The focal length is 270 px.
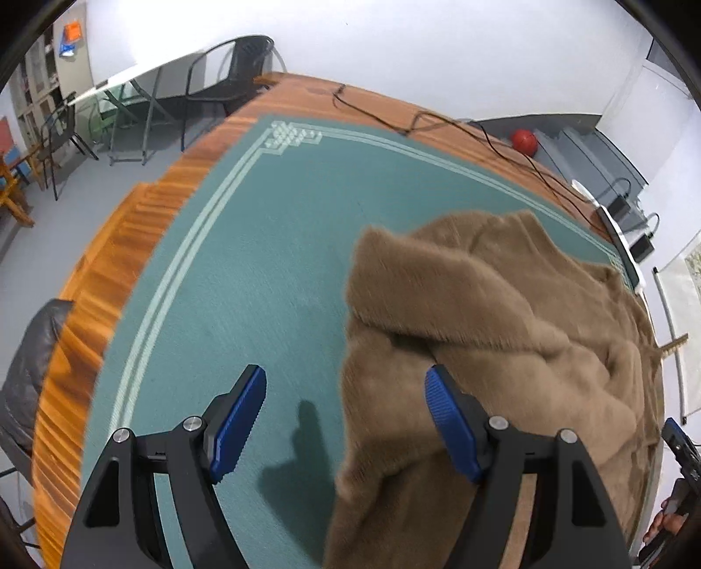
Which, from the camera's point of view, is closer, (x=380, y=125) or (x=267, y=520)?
(x=267, y=520)

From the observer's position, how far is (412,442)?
0.391 feet

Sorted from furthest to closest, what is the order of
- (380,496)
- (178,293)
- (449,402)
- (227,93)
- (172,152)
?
(172,152) > (227,93) > (178,293) > (380,496) > (449,402)

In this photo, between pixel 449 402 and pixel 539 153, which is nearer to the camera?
pixel 449 402

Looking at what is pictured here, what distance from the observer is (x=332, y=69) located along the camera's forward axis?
1.251 meters

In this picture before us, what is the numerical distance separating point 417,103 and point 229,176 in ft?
5.700

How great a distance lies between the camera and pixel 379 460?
0.116 m

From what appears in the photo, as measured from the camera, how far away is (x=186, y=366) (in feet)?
0.498

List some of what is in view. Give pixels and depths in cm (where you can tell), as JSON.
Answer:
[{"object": "dark chair", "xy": [26, 385]}, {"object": "green mat", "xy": [246, 272], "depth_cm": 19.3}, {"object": "brown fleece garment", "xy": [495, 333]}, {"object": "wooden table", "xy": [110, 280]}]

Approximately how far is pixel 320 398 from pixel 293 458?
1.64 inches

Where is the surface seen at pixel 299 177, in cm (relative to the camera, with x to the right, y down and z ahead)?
(-4.7, -12.3, 25.4)

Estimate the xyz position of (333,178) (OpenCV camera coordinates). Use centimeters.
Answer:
(-1.2, -12.4, 26.1)

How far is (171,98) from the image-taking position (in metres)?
1.287

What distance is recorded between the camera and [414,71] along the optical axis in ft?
3.928

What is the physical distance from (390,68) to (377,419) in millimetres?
1859

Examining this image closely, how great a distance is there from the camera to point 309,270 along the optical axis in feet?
0.666

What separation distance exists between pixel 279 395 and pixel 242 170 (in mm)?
229

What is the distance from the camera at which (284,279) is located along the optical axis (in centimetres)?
19.5
